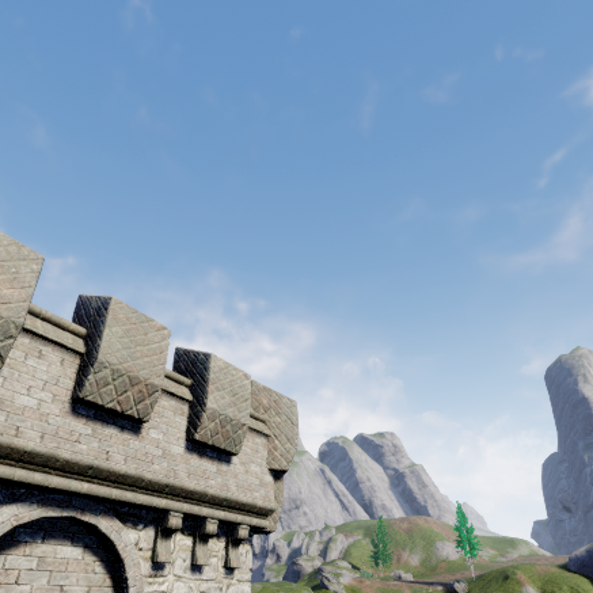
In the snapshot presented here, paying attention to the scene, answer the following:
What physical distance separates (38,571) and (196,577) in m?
3.05

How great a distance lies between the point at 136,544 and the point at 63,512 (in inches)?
62.7

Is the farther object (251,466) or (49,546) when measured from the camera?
(251,466)

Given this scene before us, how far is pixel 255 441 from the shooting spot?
32.4ft

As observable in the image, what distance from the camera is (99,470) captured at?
624 cm

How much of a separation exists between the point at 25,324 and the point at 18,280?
71 centimetres

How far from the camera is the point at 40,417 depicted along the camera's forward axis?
576 centimetres

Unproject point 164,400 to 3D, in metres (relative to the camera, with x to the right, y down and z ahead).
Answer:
(-2.54, 2.04, 7.90)

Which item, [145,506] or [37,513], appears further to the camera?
[145,506]

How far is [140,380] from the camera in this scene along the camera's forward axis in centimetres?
697

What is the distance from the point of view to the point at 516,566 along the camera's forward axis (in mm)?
59607

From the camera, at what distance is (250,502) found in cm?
889

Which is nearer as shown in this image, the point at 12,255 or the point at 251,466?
the point at 12,255

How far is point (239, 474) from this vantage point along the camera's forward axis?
354 inches

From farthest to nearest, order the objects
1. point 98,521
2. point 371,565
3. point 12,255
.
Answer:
point 371,565 → point 98,521 → point 12,255

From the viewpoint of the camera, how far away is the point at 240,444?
29.0 ft

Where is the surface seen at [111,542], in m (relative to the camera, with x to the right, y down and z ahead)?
(-3.06, 4.08, 6.44)

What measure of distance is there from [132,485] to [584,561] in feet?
248

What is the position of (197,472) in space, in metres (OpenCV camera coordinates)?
(-1.96, 3.49, 7.98)

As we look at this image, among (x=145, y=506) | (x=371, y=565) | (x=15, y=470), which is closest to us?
(x=15, y=470)

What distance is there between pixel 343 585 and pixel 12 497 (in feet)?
216

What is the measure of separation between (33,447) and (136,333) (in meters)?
2.43

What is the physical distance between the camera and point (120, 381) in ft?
21.9
